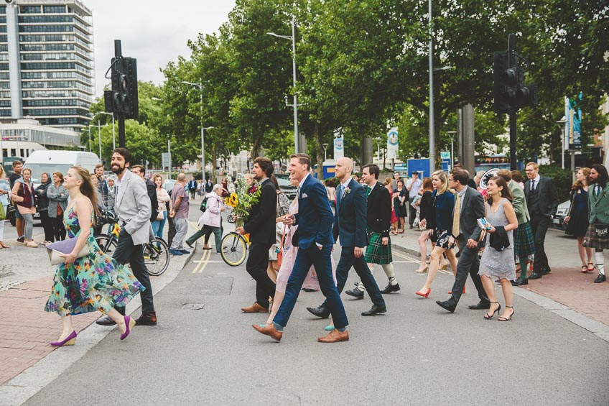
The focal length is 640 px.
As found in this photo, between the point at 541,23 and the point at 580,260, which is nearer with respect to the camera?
the point at 580,260

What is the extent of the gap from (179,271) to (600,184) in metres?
7.27

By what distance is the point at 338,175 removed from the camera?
24.0 ft

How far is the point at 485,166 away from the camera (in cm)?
6353

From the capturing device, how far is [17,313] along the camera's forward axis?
748 centimetres

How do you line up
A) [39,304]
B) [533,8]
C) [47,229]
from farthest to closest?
[533,8], [47,229], [39,304]

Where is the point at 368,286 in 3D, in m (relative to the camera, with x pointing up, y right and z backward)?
(-0.99, 0.77, -7.62)

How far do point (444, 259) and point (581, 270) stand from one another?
2.67 m

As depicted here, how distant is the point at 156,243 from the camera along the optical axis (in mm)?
11625

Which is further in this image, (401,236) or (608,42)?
(401,236)

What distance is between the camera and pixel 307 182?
21.2 feet

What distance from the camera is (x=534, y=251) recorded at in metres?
9.99

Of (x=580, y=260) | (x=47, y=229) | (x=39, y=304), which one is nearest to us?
(x=39, y=304)

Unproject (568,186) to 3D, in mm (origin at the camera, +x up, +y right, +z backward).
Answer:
(543, 8680, -21016)

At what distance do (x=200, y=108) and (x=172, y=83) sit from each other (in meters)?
7.72

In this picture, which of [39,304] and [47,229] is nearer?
[39,304]

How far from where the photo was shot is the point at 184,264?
499 inches

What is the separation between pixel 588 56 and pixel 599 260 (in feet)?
24.3

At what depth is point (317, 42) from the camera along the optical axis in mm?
33094

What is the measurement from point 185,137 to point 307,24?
19970 millimetres

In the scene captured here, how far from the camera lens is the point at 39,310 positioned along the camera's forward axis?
765 cm

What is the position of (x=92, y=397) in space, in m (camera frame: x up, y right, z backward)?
(-1.42, -1.55, -4.67)

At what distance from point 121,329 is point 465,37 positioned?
21.0m
